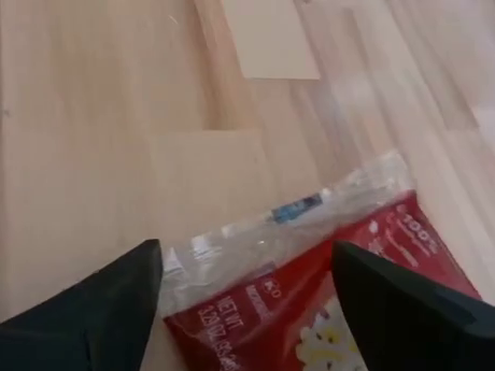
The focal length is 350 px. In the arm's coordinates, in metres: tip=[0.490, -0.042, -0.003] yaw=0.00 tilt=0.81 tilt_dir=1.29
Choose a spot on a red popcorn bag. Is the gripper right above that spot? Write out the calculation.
Red popcorn bag: at (249, 308)
Where the gripper would land: (245, 255)
Error right in the picture ≈ 0.000 m
Error up in the picture ≈ -0.017 m
Picture right, in the arm's axes = (cos(yaw), sin(yaw)) = (cos(0.00), sin(0.00)) = (1.000, 0.000)
Picture up, in the arm's axes = (-sin(yaw), cos(yaw)) = (0.000, 1.000)
Move = error right * picture right + error up * picture up = 0.000 * (1.000, 0.000) + (-0.017) * (0.000, 1.000) = (0.000, -0.017) m
New position = tip + move = (0.490, -0.042) + (0.000, -0.017) = (0.490, -0.059) m
Length of the move = sqrt(0.000^2 + (-0.017)^2) = 0.017 m
Lined up (within 0.02 m)? 0.017 < 0.02, so yes
